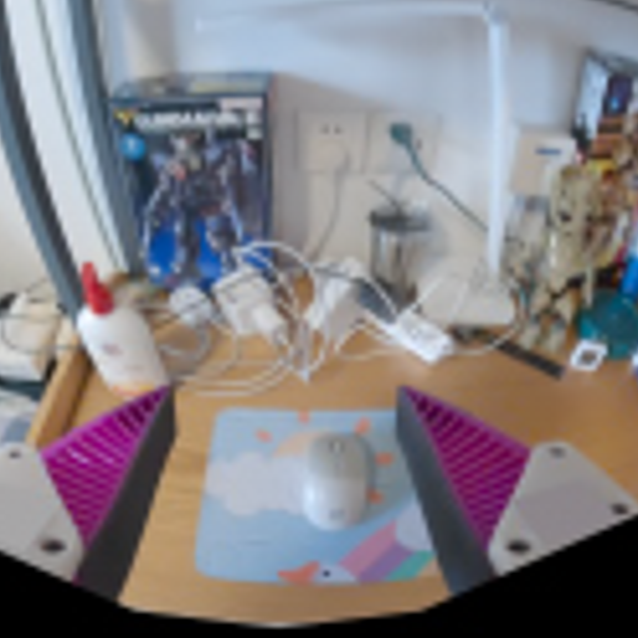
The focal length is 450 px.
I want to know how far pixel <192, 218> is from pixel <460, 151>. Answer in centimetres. 36.8 centimetres
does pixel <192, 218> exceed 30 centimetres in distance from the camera yes
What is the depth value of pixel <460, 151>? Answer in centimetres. 55.7 centimetres
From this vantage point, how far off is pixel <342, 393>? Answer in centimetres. 54.2 centimetres
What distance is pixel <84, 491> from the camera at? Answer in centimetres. 9.3 centimetres
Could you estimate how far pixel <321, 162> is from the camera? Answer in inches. 22.1 inches
